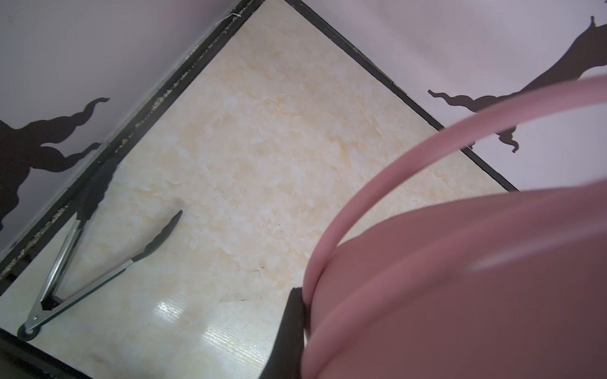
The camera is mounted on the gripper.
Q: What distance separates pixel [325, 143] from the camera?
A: Estimated at 0.447 meters.
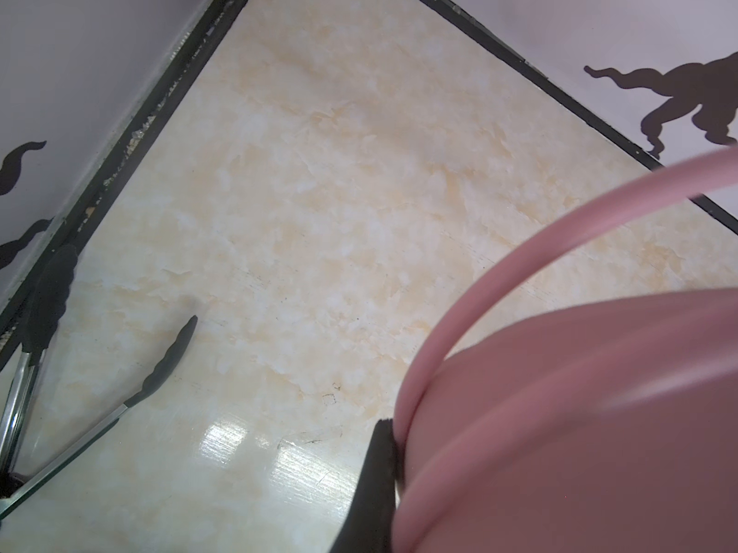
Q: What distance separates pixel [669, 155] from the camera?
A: Estimated at 0.439 meters.
